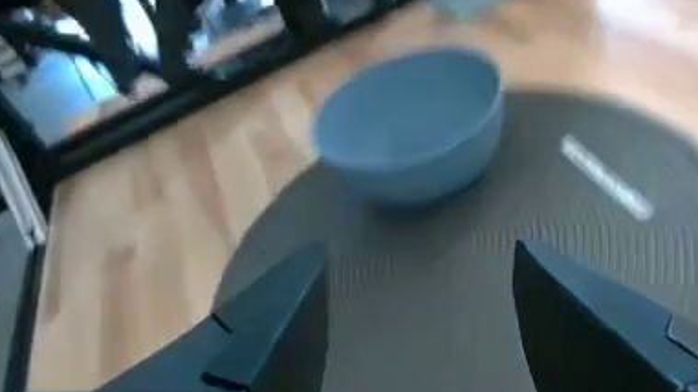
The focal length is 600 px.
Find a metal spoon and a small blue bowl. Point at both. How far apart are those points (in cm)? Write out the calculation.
Metal spoon: at (601, 178), depth: about 42.5 cm
Small blue bowl: at (411, 119), depth: about 51.3 cm
Offset in the image plane: about 14.1 cm
Depth offset = 51.3 - 42.5 = 8.8 cm
Straight-line distance = sqrt(offset in the image plane^2 + depth offset^2) = sqrt(14.1^2 + 8.8^2) = 16.6 cm
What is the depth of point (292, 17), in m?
0.712
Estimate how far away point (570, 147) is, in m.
0.460
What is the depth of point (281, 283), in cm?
8.7
